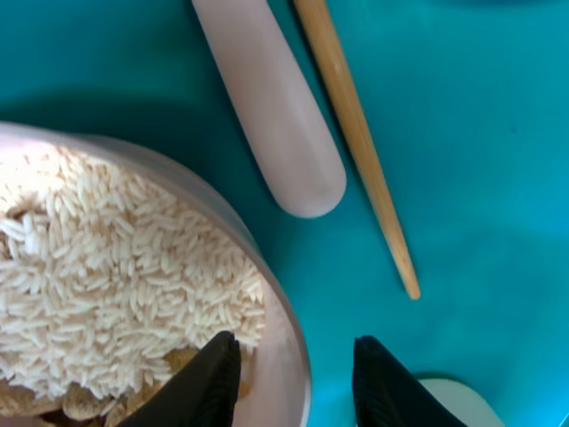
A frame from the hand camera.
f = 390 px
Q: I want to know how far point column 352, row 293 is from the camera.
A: 13.2 cm.
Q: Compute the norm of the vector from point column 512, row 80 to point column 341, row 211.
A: 6.2 cm.
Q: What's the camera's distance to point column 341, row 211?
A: 12.0 cm.
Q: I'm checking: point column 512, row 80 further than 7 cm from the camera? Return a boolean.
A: True
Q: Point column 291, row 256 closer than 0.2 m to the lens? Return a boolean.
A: True
